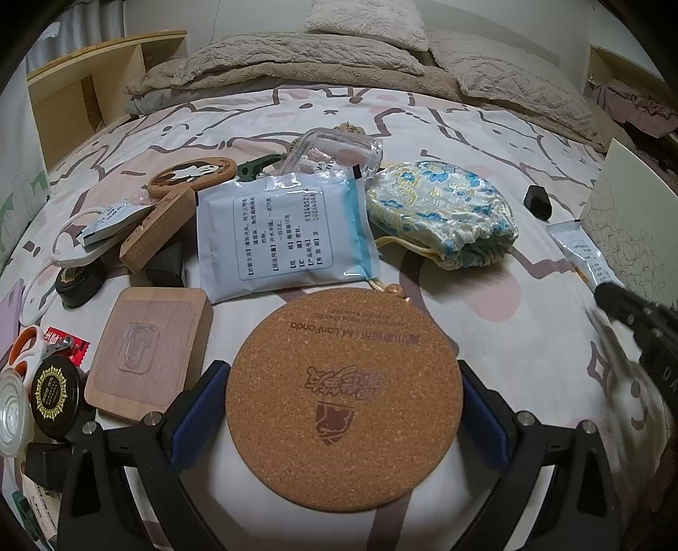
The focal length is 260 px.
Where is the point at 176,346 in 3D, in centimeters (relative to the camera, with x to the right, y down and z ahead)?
(-7.1, 2.5, 9.9)

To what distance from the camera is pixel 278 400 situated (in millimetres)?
90

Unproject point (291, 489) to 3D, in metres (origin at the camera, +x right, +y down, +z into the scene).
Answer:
(-0.015, 0.068, 0.069)

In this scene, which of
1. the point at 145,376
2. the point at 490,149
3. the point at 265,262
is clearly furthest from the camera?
the point at 490,149

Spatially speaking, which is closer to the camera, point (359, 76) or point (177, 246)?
point (177, 246)

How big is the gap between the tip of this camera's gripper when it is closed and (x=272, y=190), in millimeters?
96

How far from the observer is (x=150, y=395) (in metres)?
0.082

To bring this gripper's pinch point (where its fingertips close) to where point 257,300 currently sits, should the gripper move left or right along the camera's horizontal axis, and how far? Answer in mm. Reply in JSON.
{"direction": "left", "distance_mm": 41}

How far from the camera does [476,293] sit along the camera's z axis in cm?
12.9

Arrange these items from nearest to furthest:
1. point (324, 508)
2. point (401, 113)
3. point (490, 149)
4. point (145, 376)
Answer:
point (324, 508)
point (145, 376)
point (490, 149)
point (401, 113)

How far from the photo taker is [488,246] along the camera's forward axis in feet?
0.401

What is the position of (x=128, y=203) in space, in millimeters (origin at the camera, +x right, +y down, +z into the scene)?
(-175, -73, 158)

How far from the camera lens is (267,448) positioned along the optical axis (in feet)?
0.258

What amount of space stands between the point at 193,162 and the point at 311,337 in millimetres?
258

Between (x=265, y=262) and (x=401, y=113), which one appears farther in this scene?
(x=401, y=113)

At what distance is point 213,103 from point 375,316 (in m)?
0.571

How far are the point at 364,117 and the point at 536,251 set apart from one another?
0.982 ft

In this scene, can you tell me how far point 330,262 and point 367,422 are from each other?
8.0 centimetres

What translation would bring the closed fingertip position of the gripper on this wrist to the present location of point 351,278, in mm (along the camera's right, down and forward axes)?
(8, -41, 5)

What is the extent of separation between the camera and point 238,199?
130 millimetres

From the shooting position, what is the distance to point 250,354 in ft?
0.338

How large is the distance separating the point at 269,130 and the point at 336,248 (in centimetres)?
27.4

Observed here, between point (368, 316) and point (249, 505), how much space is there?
3.67 inches

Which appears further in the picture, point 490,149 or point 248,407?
point 490,149

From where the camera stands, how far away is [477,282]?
0.440 ft

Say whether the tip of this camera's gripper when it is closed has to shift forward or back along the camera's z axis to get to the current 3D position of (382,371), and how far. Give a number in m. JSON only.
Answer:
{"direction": "back", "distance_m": 0.037}

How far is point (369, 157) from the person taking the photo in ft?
0.507
